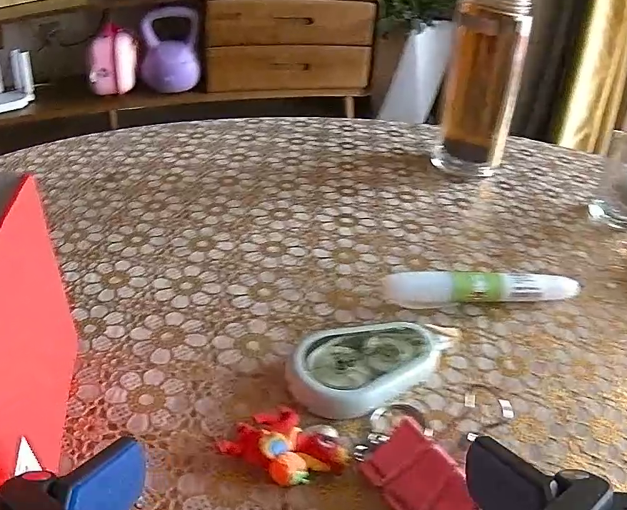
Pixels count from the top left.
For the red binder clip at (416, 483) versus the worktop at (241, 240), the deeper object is the worktop.
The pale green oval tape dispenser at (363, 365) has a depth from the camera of 0.26 metres.
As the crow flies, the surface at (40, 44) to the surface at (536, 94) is 1.68 metres.
